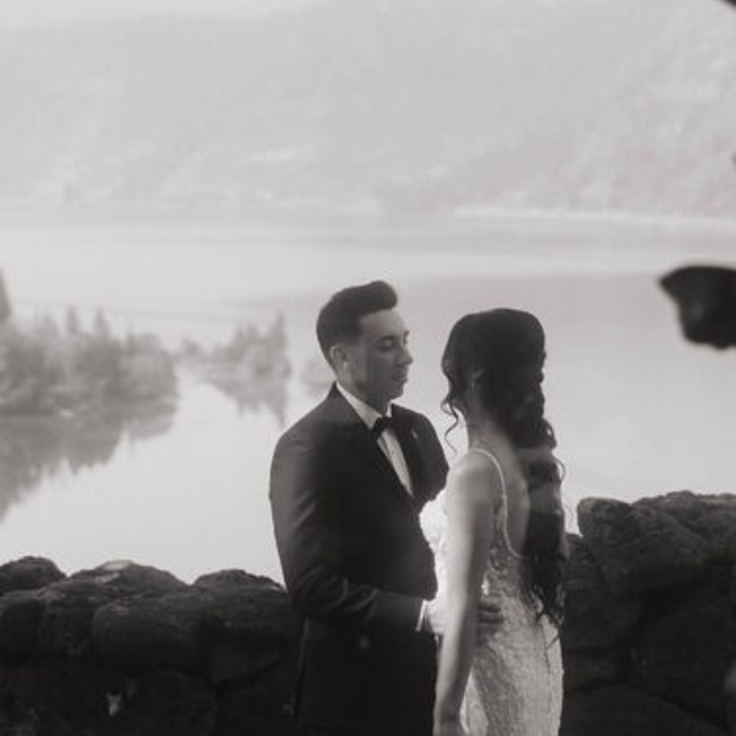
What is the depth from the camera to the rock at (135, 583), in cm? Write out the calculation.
Opposite edges: (68, 583), (187, 584)
Actual size across the line of sight ≈ 28.7 cm
Apparent size = √((187 - 68)² + (584 - 583)²) = 119 px
Focal length ≈ 1770 px
Depth = focal length · actual size / apparent size = 1770 · 28.7 / 119 = 426.9 cm
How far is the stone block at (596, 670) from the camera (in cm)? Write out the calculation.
Opposite edges: (563, 670), (622, 670)
Actual size across the line of sight ≈ 14.1 cm
Apparent size = 622 - 563 = 59 px
Depth = focal length · actual size / apparent size = 1770 · 14.1 / 59 = 423.0 cm
